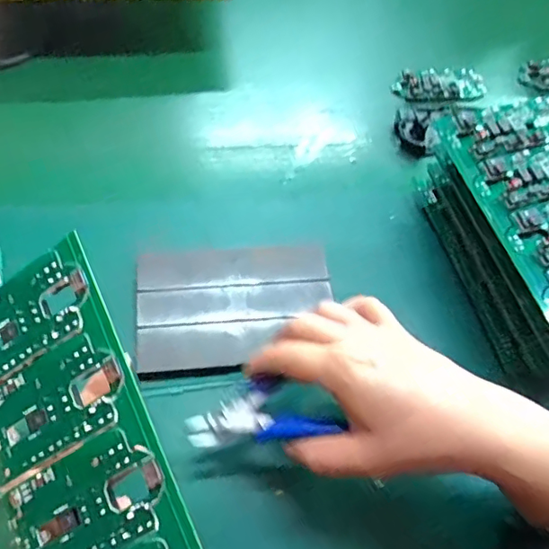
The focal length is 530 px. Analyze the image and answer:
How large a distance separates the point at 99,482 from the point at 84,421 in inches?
1.09

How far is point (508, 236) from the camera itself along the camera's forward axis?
0.367m

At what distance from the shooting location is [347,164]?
1.682 feet

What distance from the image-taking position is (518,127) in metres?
0.413

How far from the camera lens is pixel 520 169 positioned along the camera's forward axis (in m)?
0.393

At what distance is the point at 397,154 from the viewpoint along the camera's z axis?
52.3cm

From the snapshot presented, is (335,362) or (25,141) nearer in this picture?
(335,362)

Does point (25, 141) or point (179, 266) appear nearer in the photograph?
point (179, 266)

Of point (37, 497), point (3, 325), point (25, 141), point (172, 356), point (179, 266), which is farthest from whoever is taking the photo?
point (25, 141)

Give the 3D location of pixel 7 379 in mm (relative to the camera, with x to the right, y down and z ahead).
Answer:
(-135, 53, 262)

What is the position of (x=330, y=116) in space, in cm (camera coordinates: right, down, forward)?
(9.9, -28.4, 95.6)

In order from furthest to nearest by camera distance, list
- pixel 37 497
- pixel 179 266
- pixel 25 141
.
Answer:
pixel 25 141 > pixel 179 266 > pixel 37 497

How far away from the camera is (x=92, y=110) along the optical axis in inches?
24.45

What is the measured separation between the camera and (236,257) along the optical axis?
1.388 ft

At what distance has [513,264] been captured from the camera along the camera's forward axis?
14.21 inches

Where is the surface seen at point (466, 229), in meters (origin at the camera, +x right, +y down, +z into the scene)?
(0.150, -0.035, 0.425)

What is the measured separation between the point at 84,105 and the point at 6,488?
485 mm

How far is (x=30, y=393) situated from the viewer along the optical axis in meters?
0.254

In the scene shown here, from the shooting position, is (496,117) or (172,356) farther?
(496,117)

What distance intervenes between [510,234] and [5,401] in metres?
0.326

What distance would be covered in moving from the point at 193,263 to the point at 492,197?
22.4cm

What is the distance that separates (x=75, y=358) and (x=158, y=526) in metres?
0.085

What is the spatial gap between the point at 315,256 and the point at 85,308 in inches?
8.64
